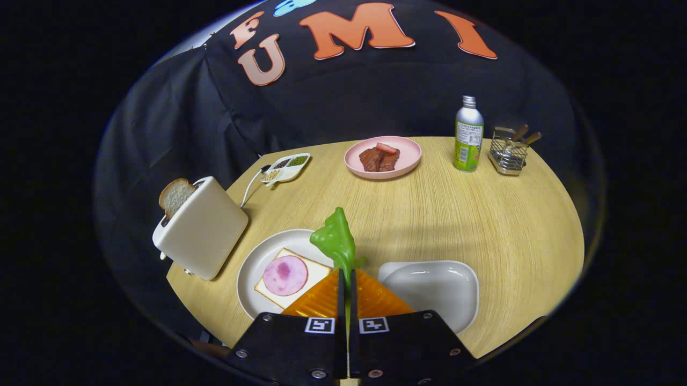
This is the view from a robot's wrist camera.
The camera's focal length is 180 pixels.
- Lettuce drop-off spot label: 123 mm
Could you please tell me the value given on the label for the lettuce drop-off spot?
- The label for the lettuce drop-off spot gives 123 mm.
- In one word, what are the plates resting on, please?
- Table
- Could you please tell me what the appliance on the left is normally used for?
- Toasting bread
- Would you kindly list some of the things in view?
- Toaster, plates, bottle, bread, green leaf, letters
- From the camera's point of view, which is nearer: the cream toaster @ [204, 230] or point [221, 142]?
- The cream toaster @ [204, 230], it seems.
